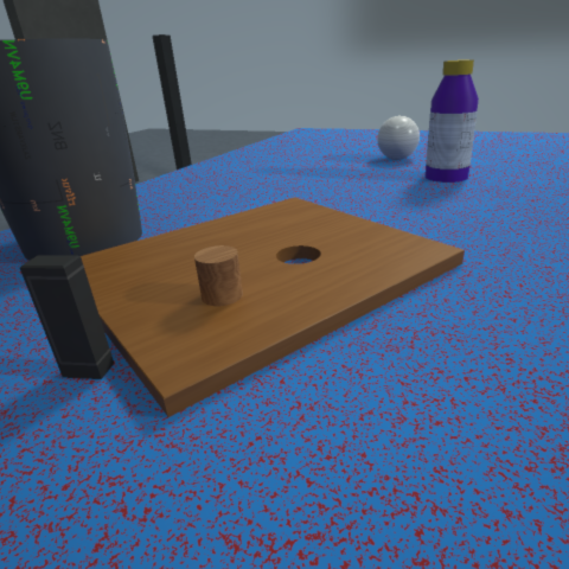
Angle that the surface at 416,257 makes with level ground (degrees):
0°
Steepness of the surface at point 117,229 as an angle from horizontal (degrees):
85°
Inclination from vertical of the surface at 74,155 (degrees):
3°
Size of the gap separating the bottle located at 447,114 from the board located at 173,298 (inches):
7 inches
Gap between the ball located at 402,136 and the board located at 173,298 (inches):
8 inches
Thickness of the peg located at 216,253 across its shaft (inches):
1 inch
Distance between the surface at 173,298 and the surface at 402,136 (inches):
17 inches
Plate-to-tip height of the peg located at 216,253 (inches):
1 inch
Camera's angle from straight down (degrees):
62°
